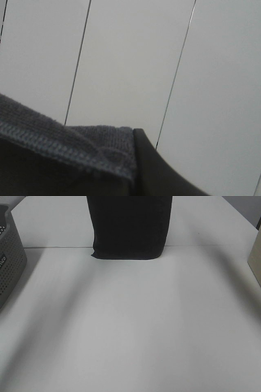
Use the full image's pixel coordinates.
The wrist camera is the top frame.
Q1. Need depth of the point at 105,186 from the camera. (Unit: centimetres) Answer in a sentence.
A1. The camera sees the point at 105,186 at a depth of 6.4 cm.

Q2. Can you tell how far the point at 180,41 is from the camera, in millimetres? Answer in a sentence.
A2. The distance between the lens and the point at 180,41 is 514 mm.

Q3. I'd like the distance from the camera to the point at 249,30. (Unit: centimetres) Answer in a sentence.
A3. The point at 249,30 has a depth from the camera of 49.6 cm.

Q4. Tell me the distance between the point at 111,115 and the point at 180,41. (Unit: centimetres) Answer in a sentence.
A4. A straight line from the point at 111,115 to the point at 180,41 would be 26.3 cm long.

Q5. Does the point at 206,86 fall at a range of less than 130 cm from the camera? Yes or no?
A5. Yes.

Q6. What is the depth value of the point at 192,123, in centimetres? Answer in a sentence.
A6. From the lens, the point at 192,123 is about 53.3 cm away.

